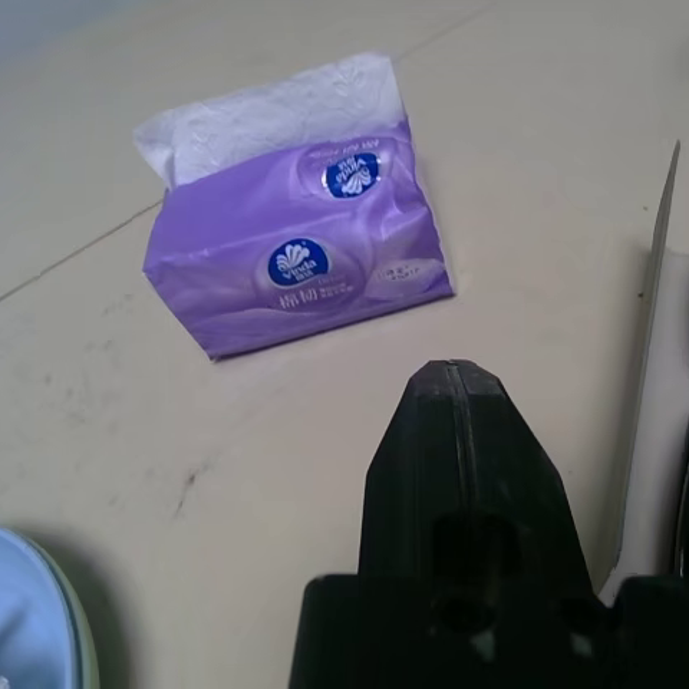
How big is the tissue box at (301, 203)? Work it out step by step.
Actual size ≈ 11.3 cm
Opposite edges: (148, 247), (415, 172)
Size in the image = sqrt((415 - 148)^2 + (247 - 172)^2) = 277 px
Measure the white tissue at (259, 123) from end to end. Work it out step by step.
Actual size ≈ 11.2 cm
Opposite edges: (144, 156), (396, 84)
Size in the image = sqrt((396 - 144)^2 + (156 - 84)^2) = 262 px
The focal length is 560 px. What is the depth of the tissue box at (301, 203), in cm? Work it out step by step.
Distance from the camera = focal length * actual size / size in the image = 560 * 11.3 / 277 = 22.8 cm
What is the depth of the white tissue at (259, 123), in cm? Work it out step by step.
Distance from the camera = focal length * actual size / size in the image = 560 * 11.2 / 262 = 23.9 cm
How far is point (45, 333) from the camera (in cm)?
32.6
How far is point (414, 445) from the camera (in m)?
0.088
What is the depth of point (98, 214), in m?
0.400
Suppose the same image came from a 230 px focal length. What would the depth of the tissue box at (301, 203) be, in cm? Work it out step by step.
Distance from the camera = focal length * actual size / size in the image = 230 * 11.3 / 277 = 9.4 cm
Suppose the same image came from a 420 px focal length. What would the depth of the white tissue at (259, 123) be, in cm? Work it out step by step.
Distance from the camera = focal length * actual size / size in the image = 420 * 11.2 / 262 = 18.0 cm
